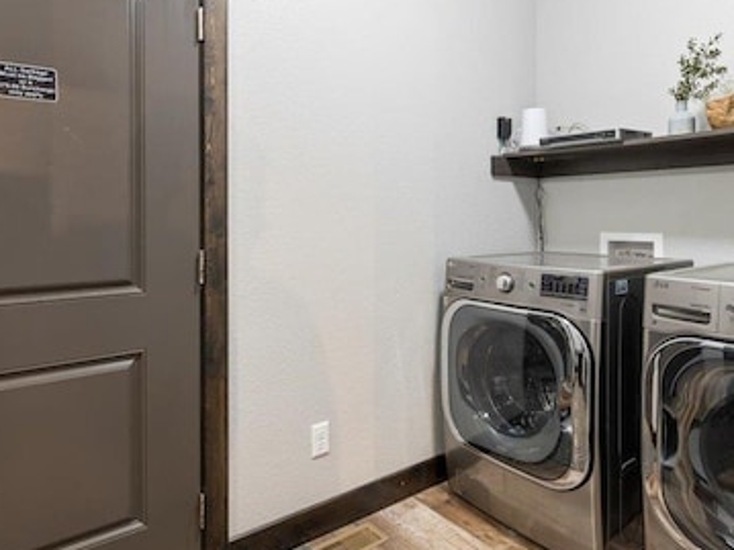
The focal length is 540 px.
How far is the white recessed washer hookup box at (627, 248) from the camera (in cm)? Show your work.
Edge pixels: (599, 246), (662, 247)
True span ~ 28.3 cm
Span in the image = sqrt((662 - 599)**2 + (247 - 246)**2) = 63 px
Distance from the camera = focal length * true span / span in the image = 540 * 28.3 / 63 = 242.6 cm
